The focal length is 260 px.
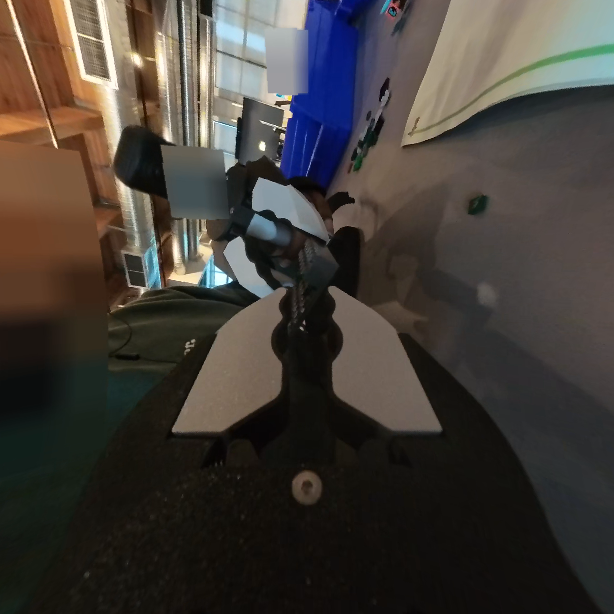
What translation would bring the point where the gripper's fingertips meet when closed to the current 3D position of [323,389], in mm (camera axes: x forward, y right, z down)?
(158, 19, 105)

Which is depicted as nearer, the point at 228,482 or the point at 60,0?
the point at 228,482

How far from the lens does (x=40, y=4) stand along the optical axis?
2539 mm

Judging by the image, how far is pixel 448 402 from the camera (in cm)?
7.0

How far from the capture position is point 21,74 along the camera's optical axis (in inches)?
98.56

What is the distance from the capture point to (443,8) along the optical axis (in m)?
0.209

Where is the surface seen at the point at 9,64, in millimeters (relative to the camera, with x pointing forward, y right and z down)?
(2394, -2763, -2254)

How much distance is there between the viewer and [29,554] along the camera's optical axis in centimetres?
18.3

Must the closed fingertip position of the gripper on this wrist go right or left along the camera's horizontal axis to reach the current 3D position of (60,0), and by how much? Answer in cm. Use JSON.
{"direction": "left", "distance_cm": 247.5}

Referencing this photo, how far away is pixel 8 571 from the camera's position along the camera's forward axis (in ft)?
0.578

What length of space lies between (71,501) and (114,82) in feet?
12.934

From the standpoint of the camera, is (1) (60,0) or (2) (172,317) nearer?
(2) (172,317)

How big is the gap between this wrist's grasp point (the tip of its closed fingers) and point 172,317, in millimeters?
278

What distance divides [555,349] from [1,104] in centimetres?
419.1

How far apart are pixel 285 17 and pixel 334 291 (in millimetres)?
7202

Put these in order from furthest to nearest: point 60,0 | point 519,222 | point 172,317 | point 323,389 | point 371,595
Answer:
point 60,0, point 172,317, point 323,389, point 519,222, point 371,595

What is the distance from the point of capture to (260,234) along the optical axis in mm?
249

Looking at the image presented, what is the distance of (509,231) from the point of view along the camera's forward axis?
0.118 meters

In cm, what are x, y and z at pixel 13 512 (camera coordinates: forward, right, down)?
(19.5, -22.2, 15.5)

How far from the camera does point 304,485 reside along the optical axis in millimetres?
52

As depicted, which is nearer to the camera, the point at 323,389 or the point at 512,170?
the point at 512,170

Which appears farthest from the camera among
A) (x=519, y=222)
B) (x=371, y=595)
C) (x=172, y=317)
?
(x=172, y=317)

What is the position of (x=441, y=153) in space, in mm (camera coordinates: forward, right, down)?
(179, 93, -107)

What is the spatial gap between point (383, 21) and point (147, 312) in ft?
1.687

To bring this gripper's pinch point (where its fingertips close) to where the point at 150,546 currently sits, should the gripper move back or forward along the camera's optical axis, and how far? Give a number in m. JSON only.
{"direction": "back", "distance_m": 0.102}

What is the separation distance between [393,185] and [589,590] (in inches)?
10.22

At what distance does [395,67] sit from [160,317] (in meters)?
0.414
